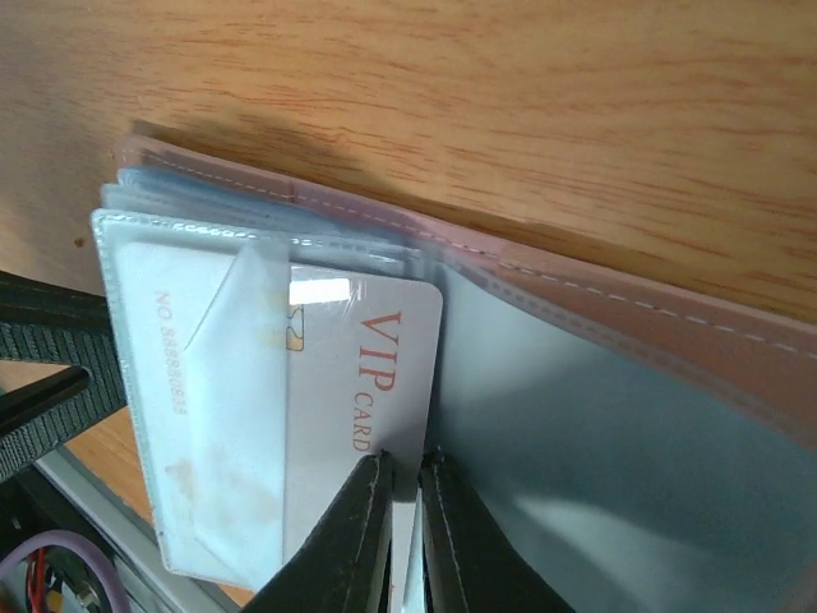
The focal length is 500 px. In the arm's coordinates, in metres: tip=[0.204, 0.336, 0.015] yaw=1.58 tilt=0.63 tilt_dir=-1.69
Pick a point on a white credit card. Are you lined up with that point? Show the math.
White credit card: pixel (262, 395)
Going straight down, the gripper lands at: (408, 480)
Error right in the image ≈ -0.026 m
Error up in the image ≈ 0.015 m
Image right, in the arm's axes = (cos(yaw), sin(yaw)) = (cos(1.58), sin(1.58)) = (-0.009, 1.000)
Image up, in the arm's axes = (-sin(yaw), cos(yaw)) = (-1.000, -0.009)
Move = error right * image right + error up * image up = -0.026 * (-0.009, 1.000) + 0.015 * (-1.000, -0.009) = (-0.015, -0.026) m
Goal = tip + move = (0.204, 0.336) + (-0.015, -0.026) = (0.189, 0.310) m
Distance to move = sqrt((-0.015)^2 + (-0.026)^2) = 0.030 m
Lined up (within 0.02 m)? 0.030 >= 0.02, so no
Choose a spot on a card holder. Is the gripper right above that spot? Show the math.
Card holder: pixel (628, 418)
Going straight down, the gripper lands at: (408, 480)
Error right in the image ≈ 0.034 m
Error up in the image ≈ 0.025 m
Image right, in the arm's axes = (cos(yaw), sin(yaw)) = (cos(1.58), sin(1.58)) = (-0.009, 1.000)
Image up, in the arm's axes = (-sin(yaw), cos(yaw)) = (-1.000, -0.009)
Move = error right * image right + error up * image up = 0.034 * (-0.009, 1.000) + 0.025 * (-1.000, -0.009) = (-0.025, 0.034) m
Goal = tip + move = (0.204, 0.336) + (-0.025, 0.034) = (0.179, 0.370) m
Distance to move = sqrt((-0.025)^2 + 0.034^2) = 0.042 m
Lined up (within 0.02 m)? 0.042 >= 0.02, so no
